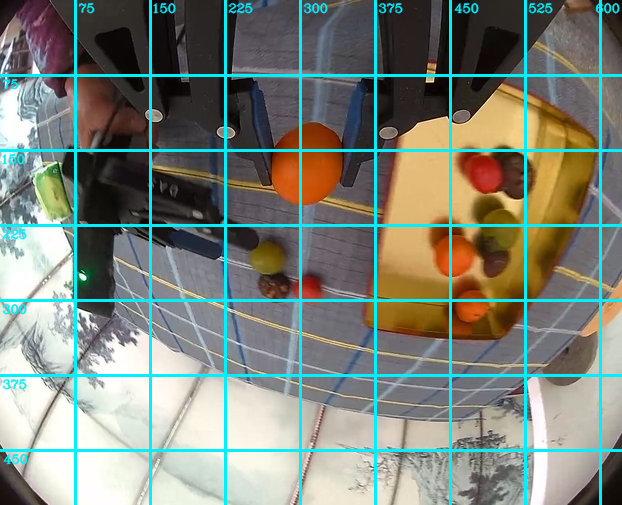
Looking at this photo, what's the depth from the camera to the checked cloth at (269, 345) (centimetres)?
40.8
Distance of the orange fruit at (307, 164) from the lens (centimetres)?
9.5
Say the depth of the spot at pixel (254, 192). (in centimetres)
23.2
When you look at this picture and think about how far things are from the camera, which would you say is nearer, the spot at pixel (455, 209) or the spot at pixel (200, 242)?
spot at pixel (455, 209)
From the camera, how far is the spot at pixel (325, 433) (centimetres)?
75.2
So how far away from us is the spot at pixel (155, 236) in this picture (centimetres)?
20.2
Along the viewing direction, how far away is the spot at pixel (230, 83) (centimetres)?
5.9
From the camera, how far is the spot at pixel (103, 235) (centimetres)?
11.6
